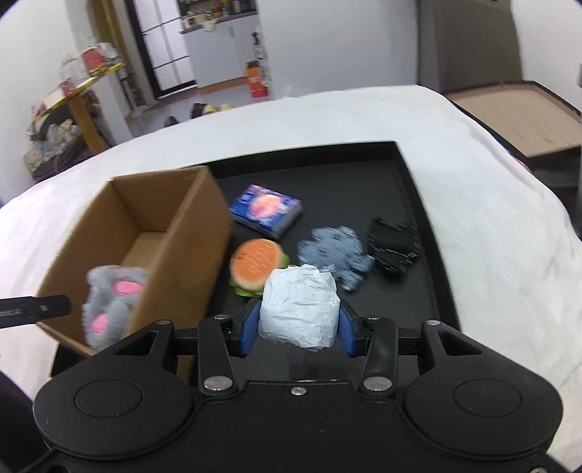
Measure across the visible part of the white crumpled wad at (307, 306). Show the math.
Actual size ≈ 3.6 cm
Edges: (261, 302), (339, 310)
Size in the image = √((339 − 261)² + (310 − 302)²) = 78 px
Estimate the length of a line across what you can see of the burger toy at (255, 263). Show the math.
Actual size ≈ 5.9 cm
Edges: (234, 287), (275, 242)
Size in the image = √((275 − 234)² + (287 − 242)²) = 61 px
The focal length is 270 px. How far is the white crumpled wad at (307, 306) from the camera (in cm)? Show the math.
Depth = focal length × actual size ÷ size in the image = 270 × 3.6 ÷ 78 = 12.5 cm
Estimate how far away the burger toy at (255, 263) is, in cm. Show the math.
Depth = focal length × actual size ÷ size in the image = 270 × 5.9 ÷ 61 = 26.1 cm
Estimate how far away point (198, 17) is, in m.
1.817
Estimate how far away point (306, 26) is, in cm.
119.1
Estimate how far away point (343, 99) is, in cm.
58.1
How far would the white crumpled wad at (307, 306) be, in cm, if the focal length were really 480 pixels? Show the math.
Depth = focal length × actual size ÷ size in the image = 480 × 3.6 ÷ 78 = 22.2 cm
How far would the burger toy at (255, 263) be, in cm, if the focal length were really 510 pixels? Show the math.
Depth = focal length × actual size ÷ size in the image = 510 × 5.9 ÷ 61 = 49.3 cm
